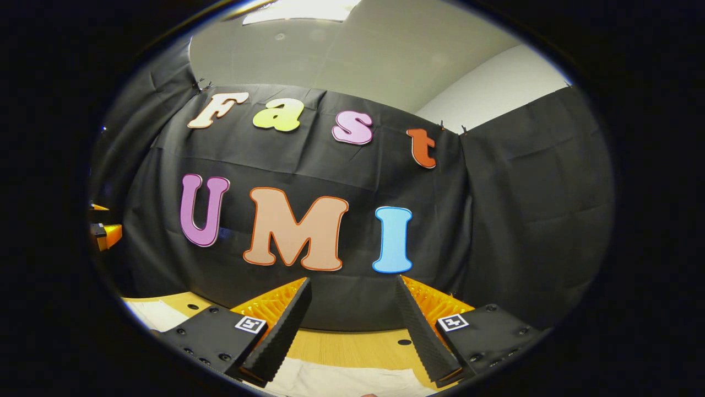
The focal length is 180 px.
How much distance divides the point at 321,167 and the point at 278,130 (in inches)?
10.94

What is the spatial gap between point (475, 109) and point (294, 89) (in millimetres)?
1488

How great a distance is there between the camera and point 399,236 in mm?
683

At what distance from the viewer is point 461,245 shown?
80.3 cm

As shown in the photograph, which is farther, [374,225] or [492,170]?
[492,170]

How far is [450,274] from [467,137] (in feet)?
3.69

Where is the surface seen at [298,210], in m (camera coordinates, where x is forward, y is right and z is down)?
(0.590, -0.191, 0.029)

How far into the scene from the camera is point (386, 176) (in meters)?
0.75

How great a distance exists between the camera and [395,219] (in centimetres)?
70.0

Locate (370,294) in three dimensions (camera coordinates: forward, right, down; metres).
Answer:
(0.582, 0.064, 0.389)

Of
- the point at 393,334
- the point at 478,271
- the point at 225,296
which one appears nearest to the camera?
the point at 225,296

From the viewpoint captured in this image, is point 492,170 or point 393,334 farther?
point 492,170

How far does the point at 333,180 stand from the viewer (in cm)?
66.1

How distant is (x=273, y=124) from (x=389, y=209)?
654 mm

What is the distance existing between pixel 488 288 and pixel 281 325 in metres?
1.01

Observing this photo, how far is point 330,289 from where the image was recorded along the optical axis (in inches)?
21.79

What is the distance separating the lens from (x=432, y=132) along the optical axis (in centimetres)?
100.2

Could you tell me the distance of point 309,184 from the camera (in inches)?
24.64

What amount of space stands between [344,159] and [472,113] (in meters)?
1.39

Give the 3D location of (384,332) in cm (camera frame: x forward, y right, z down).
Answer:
(55.8, 13.3, 63.6)

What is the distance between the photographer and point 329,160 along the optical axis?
67.8cm

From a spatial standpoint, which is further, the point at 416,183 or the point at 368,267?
the point at 416,183

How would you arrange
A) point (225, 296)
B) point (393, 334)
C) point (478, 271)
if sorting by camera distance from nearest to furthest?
point (225, 296) < point (393, 334) < point (478, 271)
